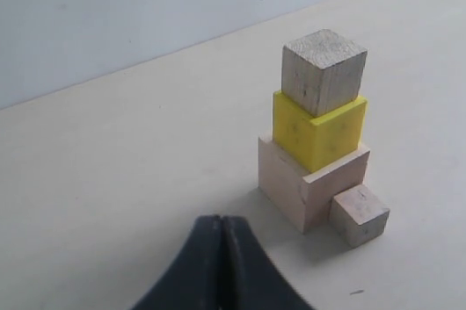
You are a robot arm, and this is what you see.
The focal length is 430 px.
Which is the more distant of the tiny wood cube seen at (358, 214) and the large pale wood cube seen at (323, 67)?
the tiny wood cube
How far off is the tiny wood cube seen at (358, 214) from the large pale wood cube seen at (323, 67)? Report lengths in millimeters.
approx. 150 mm
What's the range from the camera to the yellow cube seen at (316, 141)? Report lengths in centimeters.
approx. 35.0 cm
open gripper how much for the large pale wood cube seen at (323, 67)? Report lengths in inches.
approx. 2.4 in
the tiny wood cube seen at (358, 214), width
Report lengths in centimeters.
approx. 4.7 cm
